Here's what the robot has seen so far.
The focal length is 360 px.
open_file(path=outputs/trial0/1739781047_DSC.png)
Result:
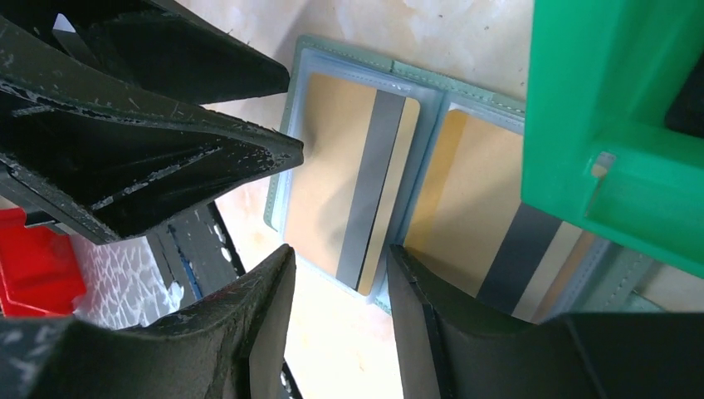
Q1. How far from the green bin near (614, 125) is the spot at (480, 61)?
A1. about 6.1 cm

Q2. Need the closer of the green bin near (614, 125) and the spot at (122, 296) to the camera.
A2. the green bin near (614, 125)

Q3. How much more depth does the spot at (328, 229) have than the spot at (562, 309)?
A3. about 5.4 cm

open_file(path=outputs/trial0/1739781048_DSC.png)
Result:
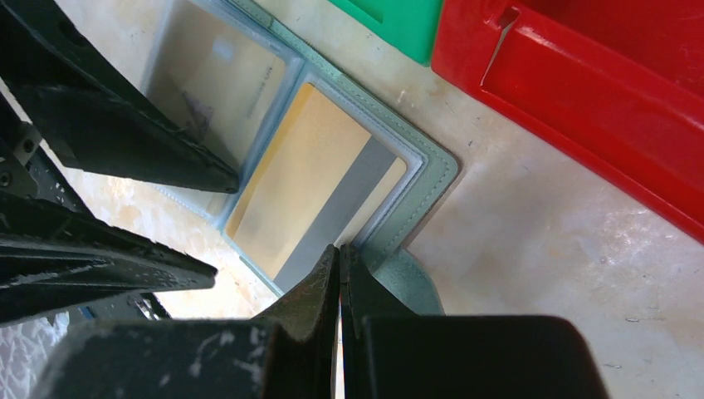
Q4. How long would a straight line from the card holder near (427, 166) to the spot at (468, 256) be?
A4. about 3.7 cm

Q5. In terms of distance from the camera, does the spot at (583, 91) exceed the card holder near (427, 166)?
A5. no

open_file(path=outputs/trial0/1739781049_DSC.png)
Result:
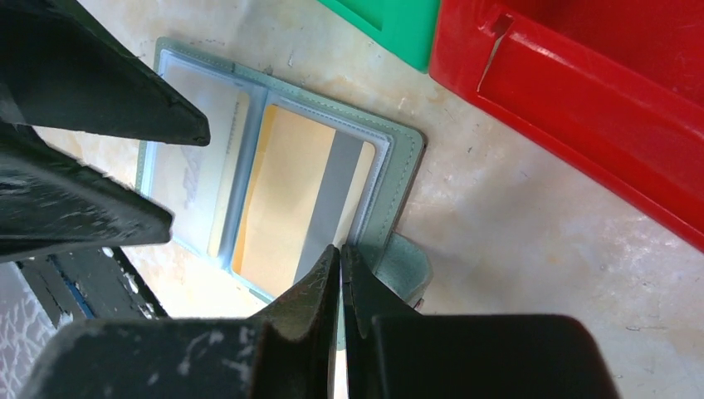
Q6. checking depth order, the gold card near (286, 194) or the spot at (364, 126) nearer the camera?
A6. the spot at (364, 126)

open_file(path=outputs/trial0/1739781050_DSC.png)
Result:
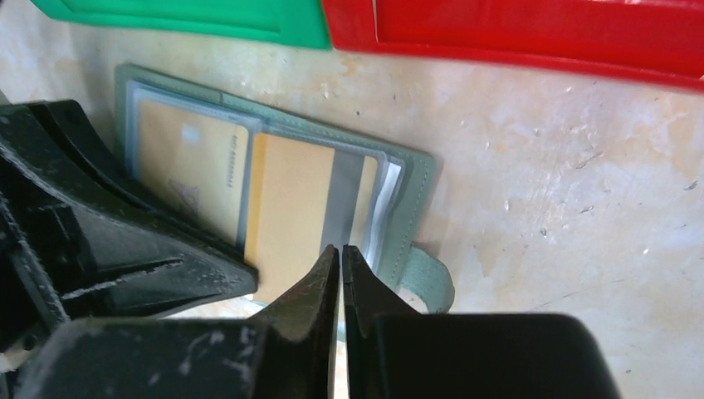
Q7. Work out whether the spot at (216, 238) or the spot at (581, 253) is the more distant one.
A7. the spot at (216, 238)

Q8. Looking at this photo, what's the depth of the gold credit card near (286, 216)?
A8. about 16.6 cm

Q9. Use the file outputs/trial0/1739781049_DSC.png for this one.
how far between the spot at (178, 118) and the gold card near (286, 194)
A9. about 5.4 cm

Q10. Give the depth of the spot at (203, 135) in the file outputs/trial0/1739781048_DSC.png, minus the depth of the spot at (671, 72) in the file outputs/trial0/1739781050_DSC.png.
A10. 8.8 cm

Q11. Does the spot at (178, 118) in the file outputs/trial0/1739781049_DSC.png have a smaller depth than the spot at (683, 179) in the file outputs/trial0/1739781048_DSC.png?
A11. no

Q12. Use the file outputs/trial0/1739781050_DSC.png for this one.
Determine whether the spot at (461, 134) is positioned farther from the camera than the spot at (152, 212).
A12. no

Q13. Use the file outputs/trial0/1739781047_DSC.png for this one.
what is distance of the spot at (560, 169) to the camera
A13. about 7.1 cm

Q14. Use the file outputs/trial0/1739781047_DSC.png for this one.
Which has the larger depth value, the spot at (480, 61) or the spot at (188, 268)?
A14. the spot at (188, 268)

